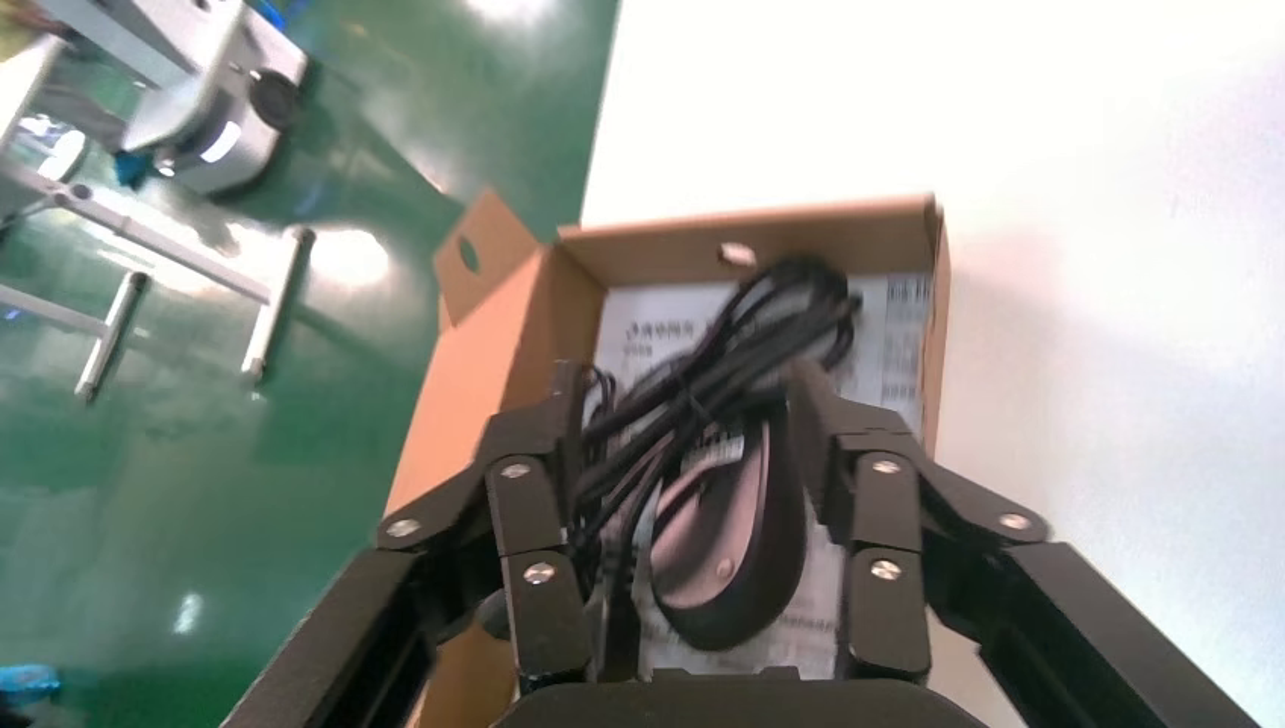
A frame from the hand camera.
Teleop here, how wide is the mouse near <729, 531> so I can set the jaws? My estimate is 6.0 cm.
